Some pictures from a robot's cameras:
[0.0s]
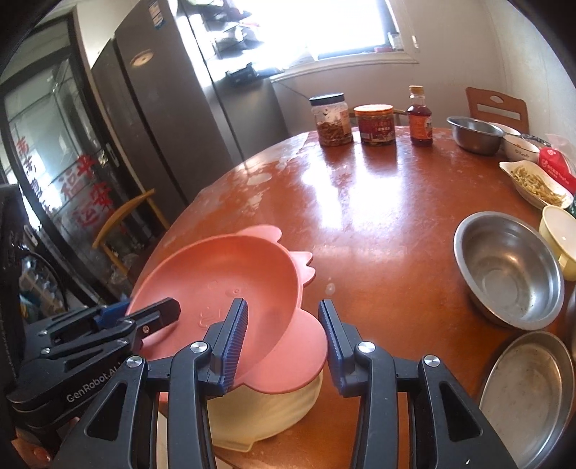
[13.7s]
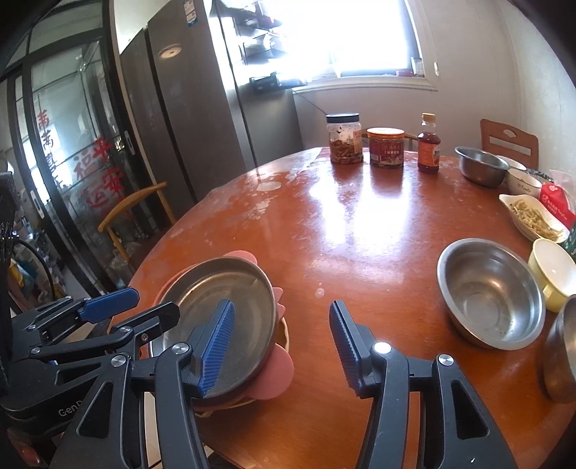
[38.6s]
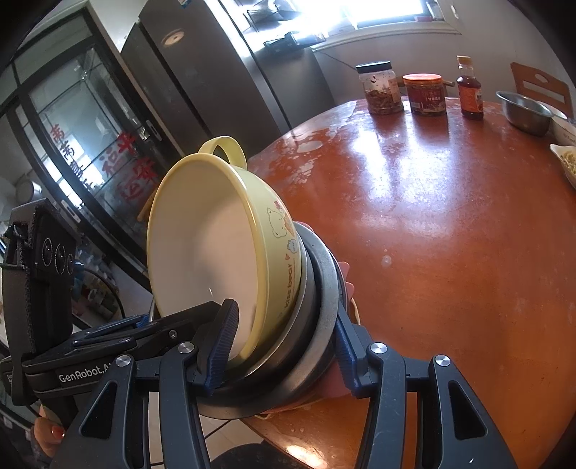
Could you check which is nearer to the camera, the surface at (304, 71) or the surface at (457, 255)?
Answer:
The surface at (457, 255).
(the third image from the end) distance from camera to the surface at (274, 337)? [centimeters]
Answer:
Approximately 12.6 centimeters.
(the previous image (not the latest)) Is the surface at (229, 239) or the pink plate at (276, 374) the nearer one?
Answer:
The pink plate at (276, 374).
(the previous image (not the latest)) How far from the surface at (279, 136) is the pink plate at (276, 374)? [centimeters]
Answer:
Approximately 124.8 centimeters.
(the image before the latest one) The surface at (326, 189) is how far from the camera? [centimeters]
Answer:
Approximately 45.5 centimeters.
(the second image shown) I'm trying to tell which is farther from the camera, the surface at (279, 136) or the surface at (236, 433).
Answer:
The surface at (279, 136).
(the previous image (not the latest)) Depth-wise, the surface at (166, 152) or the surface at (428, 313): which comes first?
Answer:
The surface at (428, 313).
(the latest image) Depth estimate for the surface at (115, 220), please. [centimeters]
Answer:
Approximately 123.9 centimeters.
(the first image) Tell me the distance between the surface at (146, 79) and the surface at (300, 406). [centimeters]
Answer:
Approximately 130.4 centimeters.
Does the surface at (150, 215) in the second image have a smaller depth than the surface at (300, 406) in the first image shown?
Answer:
No.
